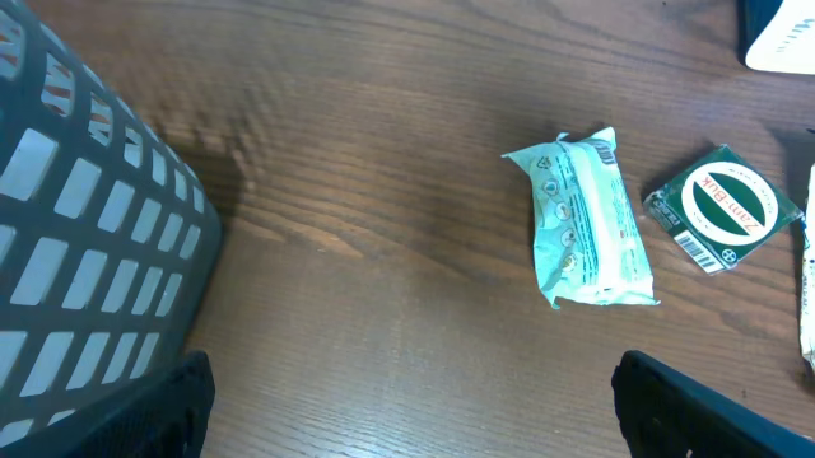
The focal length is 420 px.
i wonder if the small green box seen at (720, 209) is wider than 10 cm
no
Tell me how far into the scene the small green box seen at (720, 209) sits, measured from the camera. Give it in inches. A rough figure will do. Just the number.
10
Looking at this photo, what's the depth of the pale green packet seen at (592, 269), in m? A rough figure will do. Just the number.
0.25
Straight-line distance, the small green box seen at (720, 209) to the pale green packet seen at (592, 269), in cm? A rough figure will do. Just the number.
10
